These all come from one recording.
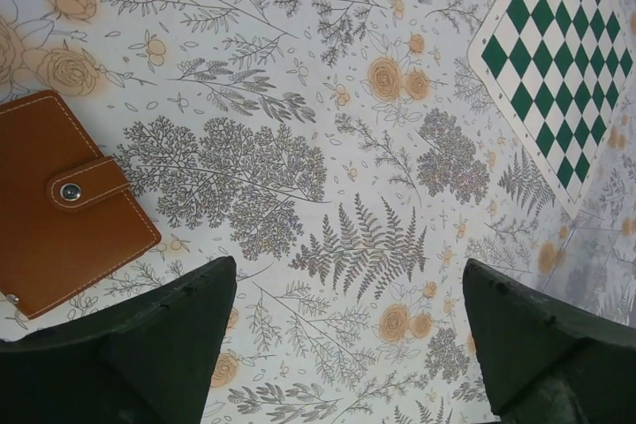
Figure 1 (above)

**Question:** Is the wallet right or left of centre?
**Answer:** left

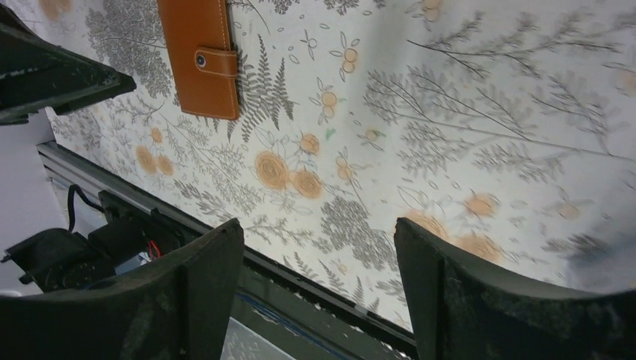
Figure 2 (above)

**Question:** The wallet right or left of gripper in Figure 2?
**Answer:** left

